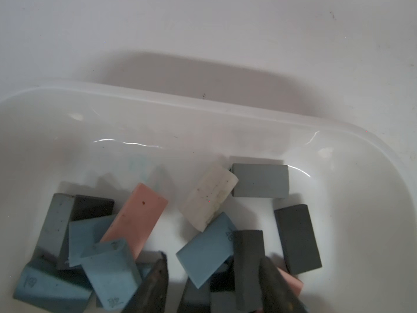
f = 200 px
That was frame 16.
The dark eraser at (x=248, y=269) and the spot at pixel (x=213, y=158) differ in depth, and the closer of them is the dark eraser at (x=248, y=269).
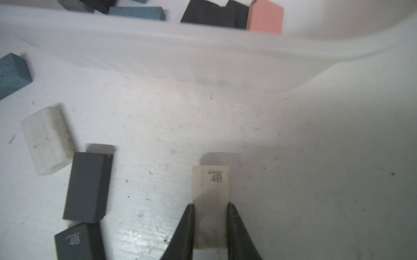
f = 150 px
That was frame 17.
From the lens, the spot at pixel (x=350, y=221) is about 100 millimeters away.
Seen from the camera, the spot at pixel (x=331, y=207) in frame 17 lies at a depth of 102 millimeters.
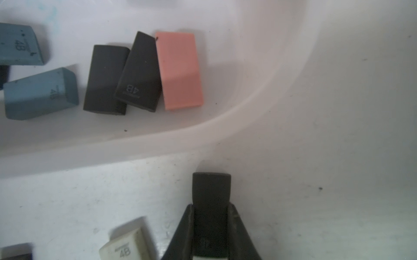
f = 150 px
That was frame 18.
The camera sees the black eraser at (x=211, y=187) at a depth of 89 millimeters.
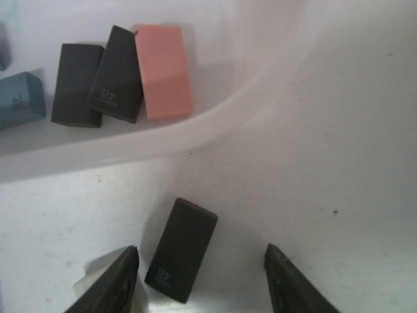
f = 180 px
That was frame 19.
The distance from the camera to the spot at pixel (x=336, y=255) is 101 millimeters.
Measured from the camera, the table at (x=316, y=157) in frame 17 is 107 millimeters away.
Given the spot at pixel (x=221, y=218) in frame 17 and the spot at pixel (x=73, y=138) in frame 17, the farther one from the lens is the spot at pixel (x=73, y=138) in frame 17.
